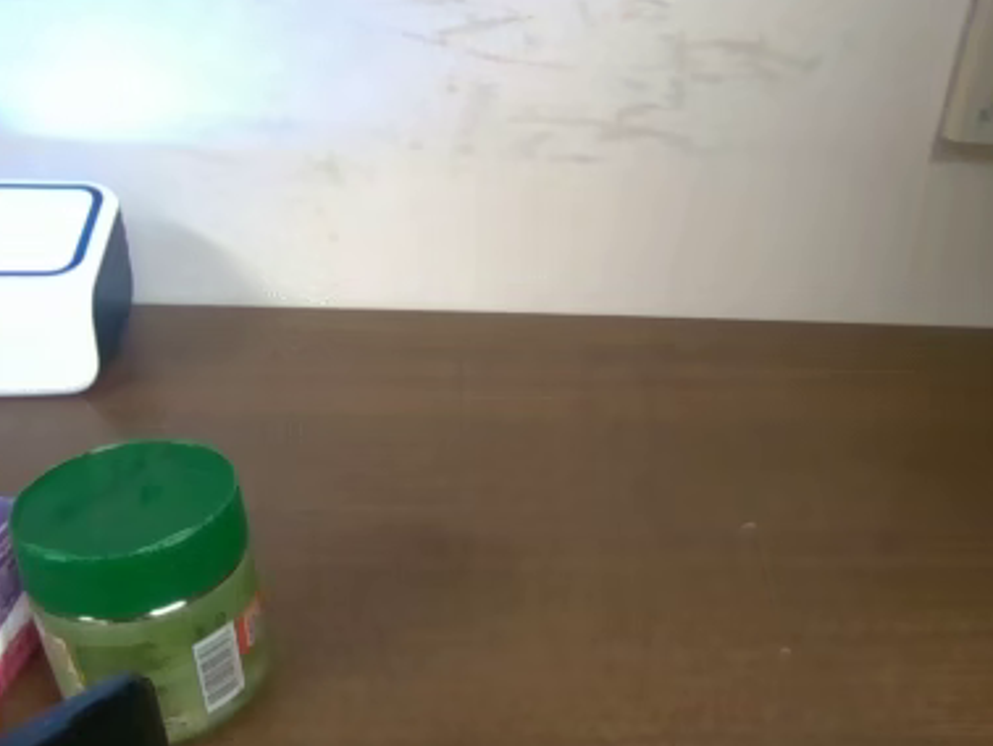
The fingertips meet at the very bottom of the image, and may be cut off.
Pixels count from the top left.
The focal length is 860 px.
(1) How far off is the green container at (x=137, y=573) from whoever took this picture?
Solution: 24.7 cm from the camera.
(2) Estimate the left/right move needed to align the gripper with the green container at (x=137, y=573).
Solution: I'd say 13.1 cm to the left.
